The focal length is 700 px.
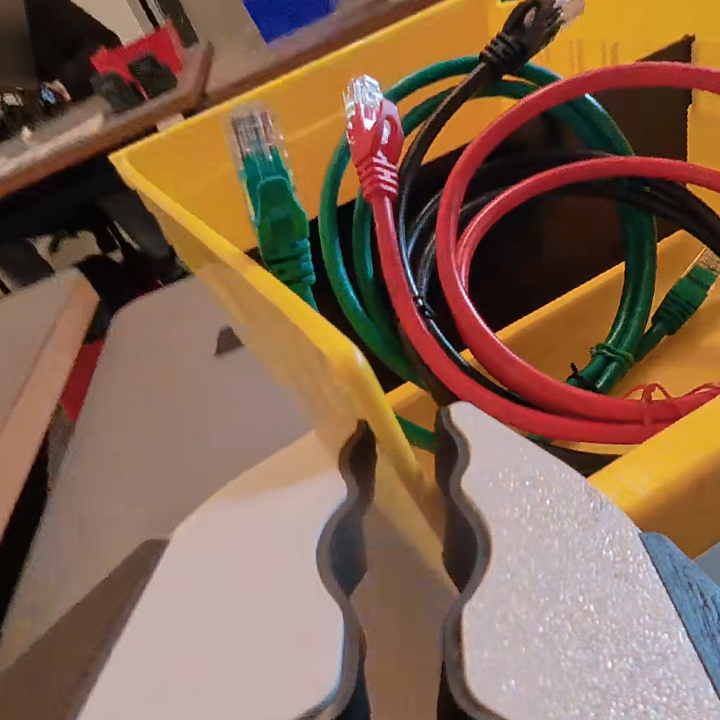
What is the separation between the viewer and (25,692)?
70mm

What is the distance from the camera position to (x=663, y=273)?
26.9 cm

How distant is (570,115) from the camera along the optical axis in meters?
0.24

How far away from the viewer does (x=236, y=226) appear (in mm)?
348
